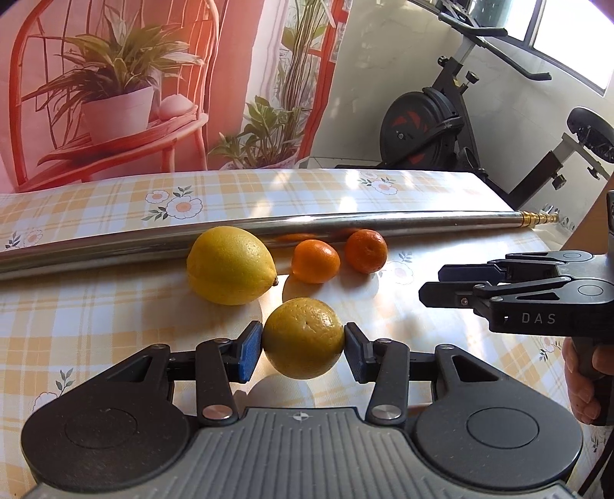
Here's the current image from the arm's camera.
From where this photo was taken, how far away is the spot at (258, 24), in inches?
Approximately 19 in.

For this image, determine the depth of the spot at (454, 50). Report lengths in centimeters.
Maybe 106 cm.

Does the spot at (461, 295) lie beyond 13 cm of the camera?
yes

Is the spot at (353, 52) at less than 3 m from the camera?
yes

